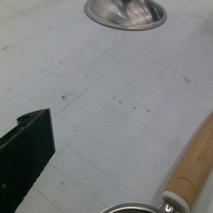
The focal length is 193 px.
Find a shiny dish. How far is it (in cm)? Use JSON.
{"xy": [125, 13], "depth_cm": 33.2}
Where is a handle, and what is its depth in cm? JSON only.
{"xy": [200, 155], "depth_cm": 15.0}
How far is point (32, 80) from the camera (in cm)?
21.1
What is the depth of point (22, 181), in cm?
6.8
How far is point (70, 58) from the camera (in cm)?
24.2
